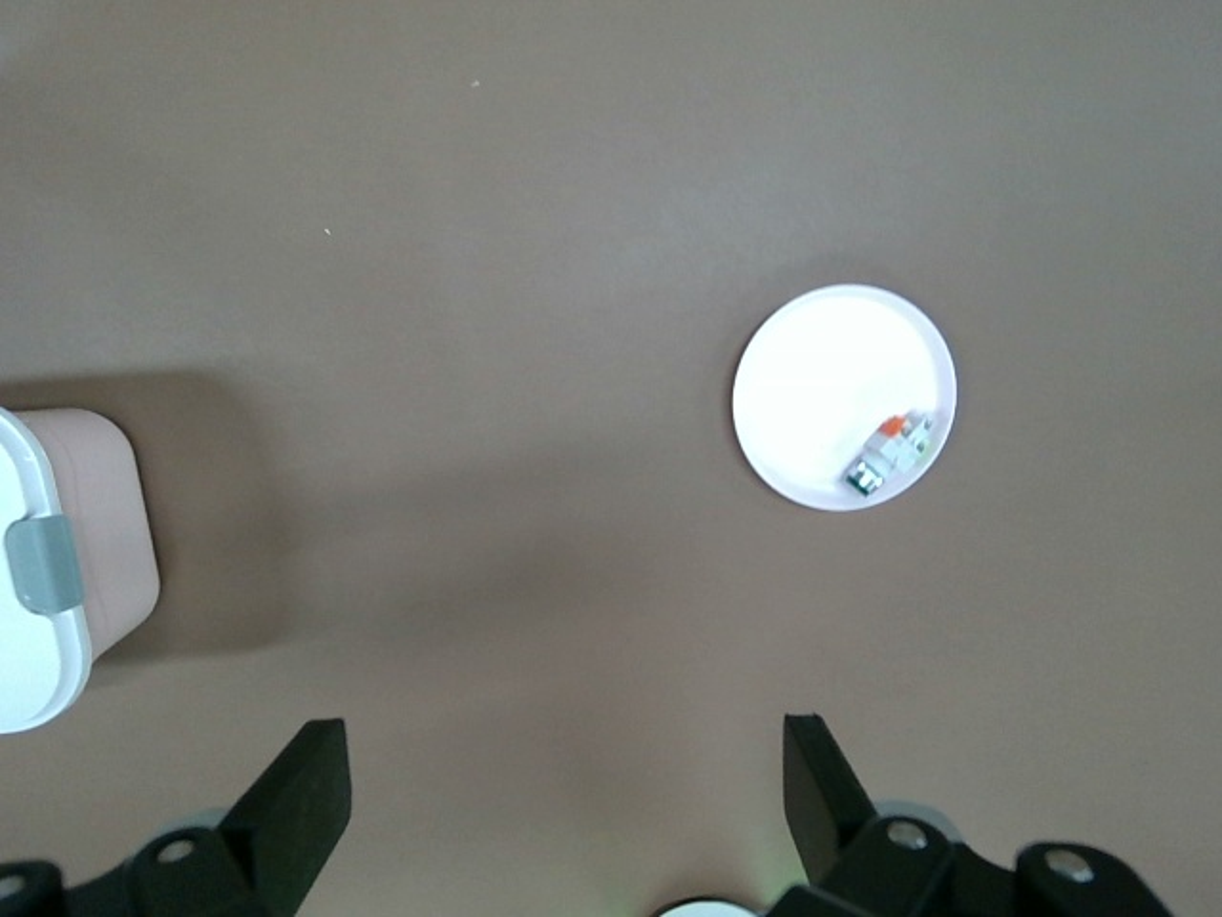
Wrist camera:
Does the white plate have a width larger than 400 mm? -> No.
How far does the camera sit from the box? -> 492 mm.
